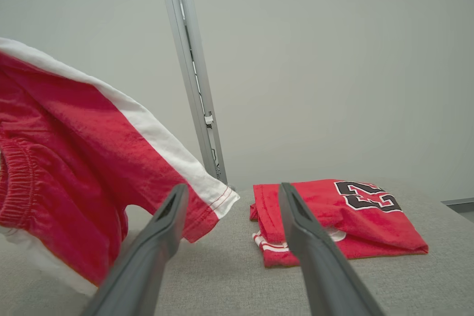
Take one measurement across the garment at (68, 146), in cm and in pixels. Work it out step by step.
Actual span ≈ 14.6 cm
Edges: (4, 236), (111, 86)
Span in the image = √((111 - 4)² + (236 - 86)²) = 184 px
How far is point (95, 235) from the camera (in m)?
0.218
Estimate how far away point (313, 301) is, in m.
0.065
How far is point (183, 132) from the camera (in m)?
0.723
